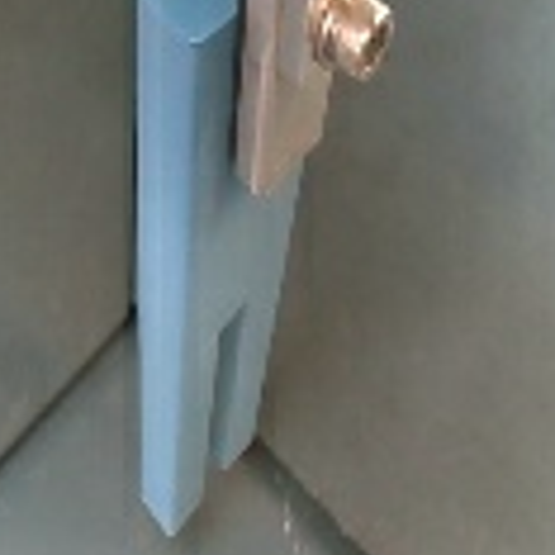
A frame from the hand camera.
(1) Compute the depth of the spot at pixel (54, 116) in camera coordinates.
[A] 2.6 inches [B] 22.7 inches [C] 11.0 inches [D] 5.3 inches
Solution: [C] 11.0 inches
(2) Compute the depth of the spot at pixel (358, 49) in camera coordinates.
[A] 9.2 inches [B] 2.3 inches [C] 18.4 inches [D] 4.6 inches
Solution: [D] 4.6 inches
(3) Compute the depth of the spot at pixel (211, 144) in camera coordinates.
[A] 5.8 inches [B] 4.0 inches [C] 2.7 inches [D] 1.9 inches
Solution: [A] 5.8 inches
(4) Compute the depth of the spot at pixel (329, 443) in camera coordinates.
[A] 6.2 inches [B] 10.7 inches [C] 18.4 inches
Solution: [B] 10.7 inches
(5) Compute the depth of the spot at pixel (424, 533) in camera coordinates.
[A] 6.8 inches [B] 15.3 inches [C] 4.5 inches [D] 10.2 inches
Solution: [D] 10.2 inches
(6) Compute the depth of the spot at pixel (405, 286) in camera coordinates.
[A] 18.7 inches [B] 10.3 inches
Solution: [B] 10.3 inches
